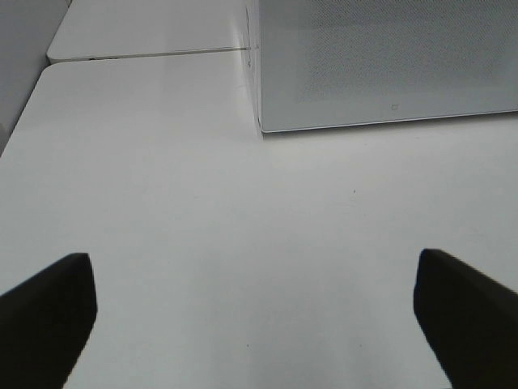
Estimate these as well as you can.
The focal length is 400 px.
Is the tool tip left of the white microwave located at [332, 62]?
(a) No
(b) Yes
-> b
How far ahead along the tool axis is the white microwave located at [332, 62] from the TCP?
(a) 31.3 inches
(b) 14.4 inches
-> b
